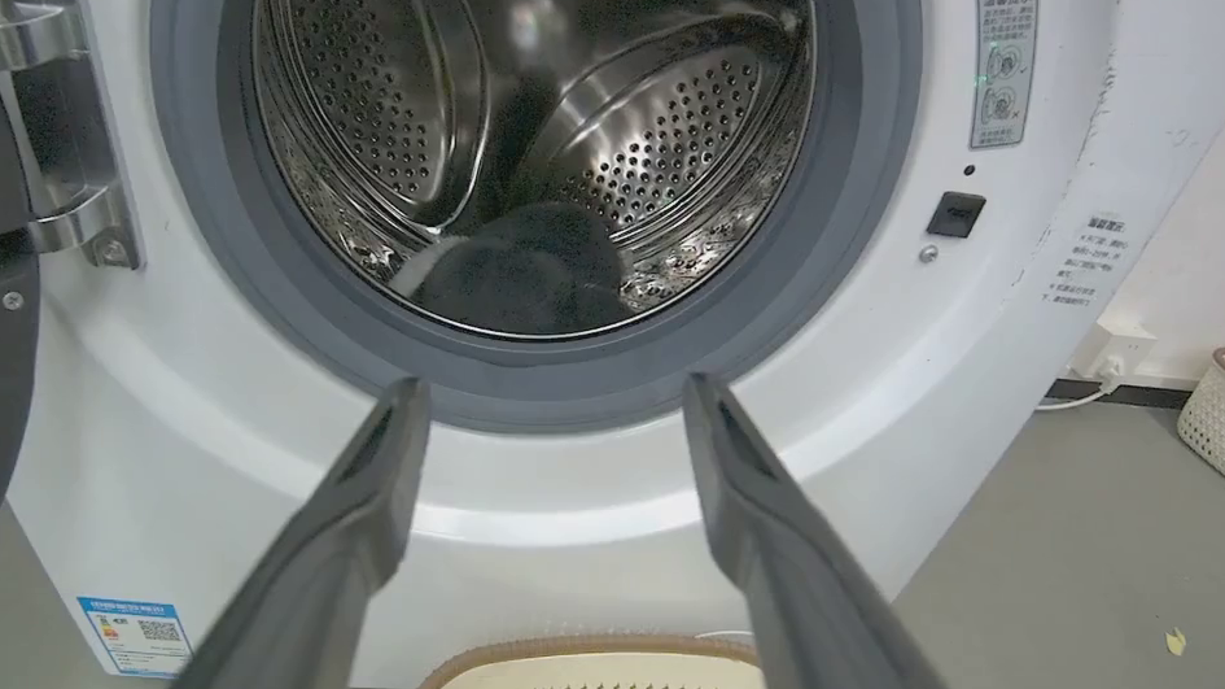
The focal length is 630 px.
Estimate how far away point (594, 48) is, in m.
0.612
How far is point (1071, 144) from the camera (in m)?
0.276
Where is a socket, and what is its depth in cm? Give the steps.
Location: (1116, 340)
Edge pixels: (1095, 379), (1132, 323)
Size in the image = sqrt((1132 - 1095)^2 + (379 - 323)^2) = 67 px
True size ≈ 10.4 cm
Depth = focal length * true size / size in the image = 630 * 10.4 / 67 = 97.8 cm
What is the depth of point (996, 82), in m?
0.273
